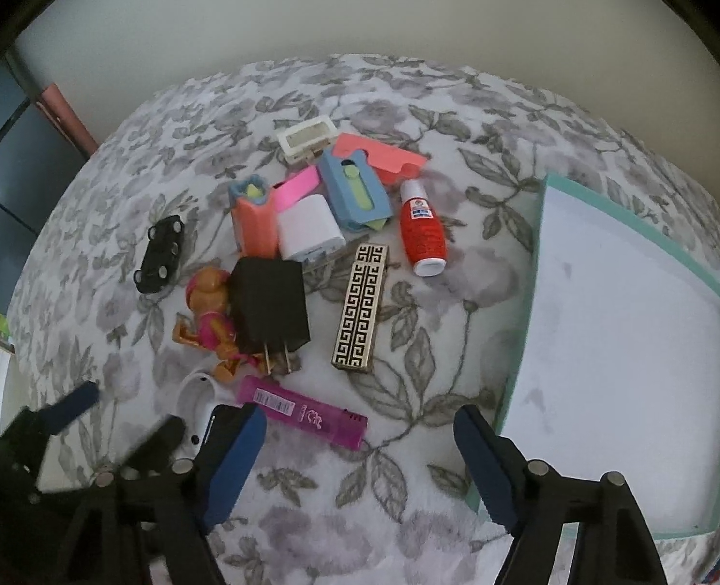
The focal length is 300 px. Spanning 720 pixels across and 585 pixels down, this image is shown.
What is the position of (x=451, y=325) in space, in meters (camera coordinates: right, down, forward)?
(0.056, 0.019, 0.175)

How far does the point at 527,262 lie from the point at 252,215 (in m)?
0.181

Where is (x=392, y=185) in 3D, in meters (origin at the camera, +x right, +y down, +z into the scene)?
(0.025, -0.086, 0.227)

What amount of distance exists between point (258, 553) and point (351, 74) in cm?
51.2

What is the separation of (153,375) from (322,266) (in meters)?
0.160

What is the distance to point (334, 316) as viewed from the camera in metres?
0.188

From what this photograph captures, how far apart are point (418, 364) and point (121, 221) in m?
0.381

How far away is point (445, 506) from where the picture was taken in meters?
0.131

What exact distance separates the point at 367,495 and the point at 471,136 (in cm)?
30.1

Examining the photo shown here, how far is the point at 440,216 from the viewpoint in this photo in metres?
0.209

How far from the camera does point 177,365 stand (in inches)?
7.40

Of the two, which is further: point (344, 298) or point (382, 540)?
point (344, 298)

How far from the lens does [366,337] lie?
0.539ft

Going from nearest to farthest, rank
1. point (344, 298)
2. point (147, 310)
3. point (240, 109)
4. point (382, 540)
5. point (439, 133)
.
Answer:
point (382, 540) < point (344, 298) < point (147, 310) < point (439, 133) < point (240, 109)

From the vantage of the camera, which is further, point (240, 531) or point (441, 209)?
point (441, 209)

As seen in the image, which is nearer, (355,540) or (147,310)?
(355,540)

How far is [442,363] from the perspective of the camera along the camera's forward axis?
16.7cm

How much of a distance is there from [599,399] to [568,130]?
29.3 cm

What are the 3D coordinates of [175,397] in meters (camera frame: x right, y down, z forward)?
(-0.133, 0.072, 0.174)

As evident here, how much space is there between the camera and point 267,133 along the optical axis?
0.288m

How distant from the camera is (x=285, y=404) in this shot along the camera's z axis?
15.7 cm

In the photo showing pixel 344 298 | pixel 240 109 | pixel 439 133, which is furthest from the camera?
pixel 240 109

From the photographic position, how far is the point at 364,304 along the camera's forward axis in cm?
17.3
